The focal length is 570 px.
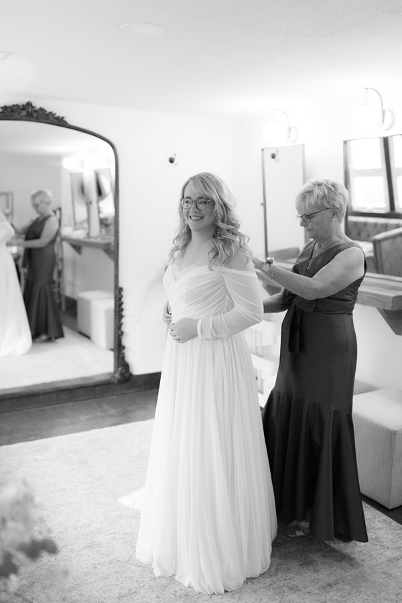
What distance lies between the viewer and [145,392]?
15.2ft

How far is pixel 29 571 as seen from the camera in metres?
2.27

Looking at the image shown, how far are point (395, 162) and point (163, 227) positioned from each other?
200 cm

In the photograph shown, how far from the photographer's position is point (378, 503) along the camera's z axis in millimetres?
2893

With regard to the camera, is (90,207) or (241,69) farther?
(90,207)

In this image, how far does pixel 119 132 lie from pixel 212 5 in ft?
7.82

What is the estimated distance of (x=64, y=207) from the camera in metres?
4.20

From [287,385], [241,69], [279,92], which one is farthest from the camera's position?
[279,92]

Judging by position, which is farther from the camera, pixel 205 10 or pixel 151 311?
pixel 151 311

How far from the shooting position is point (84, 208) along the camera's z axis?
4.29 meters

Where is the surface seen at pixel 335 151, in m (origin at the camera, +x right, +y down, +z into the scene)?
(0.89, -0.99, 3.80)

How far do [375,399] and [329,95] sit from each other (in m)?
1.94

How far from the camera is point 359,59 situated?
2.79 metres

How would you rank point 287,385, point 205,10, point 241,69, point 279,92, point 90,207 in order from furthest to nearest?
point 90,207
point 279,92
point 241,69
point 287,385
point 205,10

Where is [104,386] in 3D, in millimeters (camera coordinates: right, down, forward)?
(-768, 678, 4547)

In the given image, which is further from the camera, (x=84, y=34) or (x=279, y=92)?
(x=279, y=92)

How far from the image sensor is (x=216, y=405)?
7.03 feet

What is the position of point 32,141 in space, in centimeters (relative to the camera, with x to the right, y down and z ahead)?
(-117, -111, 399)

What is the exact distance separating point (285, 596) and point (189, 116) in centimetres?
363

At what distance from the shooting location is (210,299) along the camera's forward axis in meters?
2.16

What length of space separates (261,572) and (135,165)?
3154mm

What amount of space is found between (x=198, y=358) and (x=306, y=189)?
836 millimetres

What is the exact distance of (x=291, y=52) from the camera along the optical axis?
2.69 m
